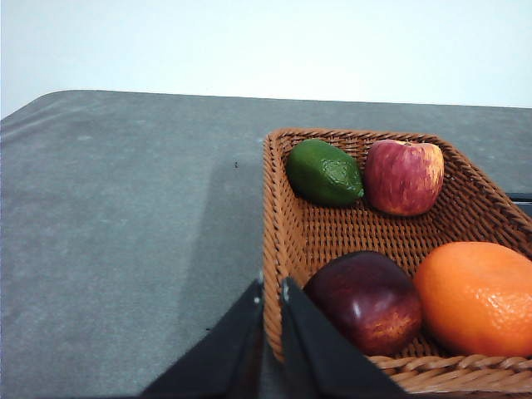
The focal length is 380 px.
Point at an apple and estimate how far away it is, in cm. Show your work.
Location: (403, 172)
Opposite edges: (364, 174), (442, 182)
Size in the image = sqrt((442 - 364)^2 + (182 - 174)^2) = 78 px
Physical size ≈ 6.9 cm
Distance = focal length * physical size / size in the image = 380 * 6.9 / 78 = 33.6 cm
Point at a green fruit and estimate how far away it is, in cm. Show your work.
Location: (324, 174)
Opposite edges: (289, 157), (362, 194)
Size in the image = sqrt((362 - 289)^2 + (194 - 157)^2) = 82 px
Physical size ≈ 8.1 cm
Distance = focal length * physical size / size in the image = 380 * 8.1 / 82 = 37.5 cm
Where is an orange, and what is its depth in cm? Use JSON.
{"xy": [474, 286], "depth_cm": 21.1}
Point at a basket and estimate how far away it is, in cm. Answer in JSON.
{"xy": [305, 234], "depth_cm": 33.7}
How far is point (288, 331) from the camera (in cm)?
9.8
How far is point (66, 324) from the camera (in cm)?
25.7
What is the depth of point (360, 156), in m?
0.401
